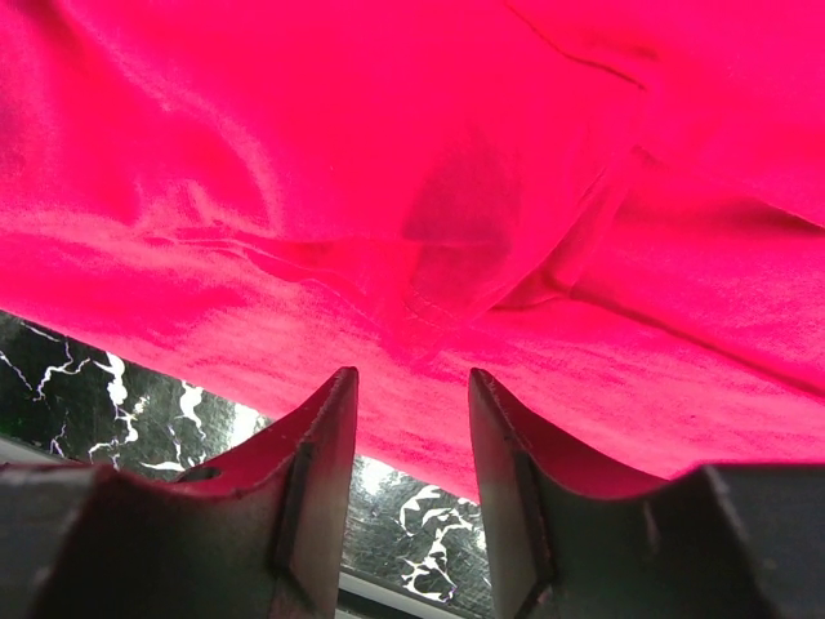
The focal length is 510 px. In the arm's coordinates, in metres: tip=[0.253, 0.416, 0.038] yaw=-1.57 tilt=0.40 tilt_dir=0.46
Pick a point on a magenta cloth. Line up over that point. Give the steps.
Magenta cloth: pixel (387, 155)
Going straight down, the gripper lands at: (418, 359)
Gap right in the image ≈ -0.005 m
Gap up in the image ≈ 0.064 m
Image right, in the arm's axes = (cos(yaw), sin(yaw)) = (cos(-1.57), sin(-1.57)) = (0.001, -1.000)
Image up, in the arm's axes = (-sin(yaw), cos(yaw)) = (1.000, 0.001)
Move = gap right × image right + gap up × image up = -0.005 × (0.001, -1.000) + 0.064 × (1.000, 0.001) = (0.064, 0.005) m
New position = tip + move = (0.253, 0.416) + (0.064, 0.005) = (0.317, 0.421) m
Distance to move = √(0.064² + 0.005²) = 0.064 m
Already lined up (within 0.02 m)? 0.064 ≥ 0.02, so no
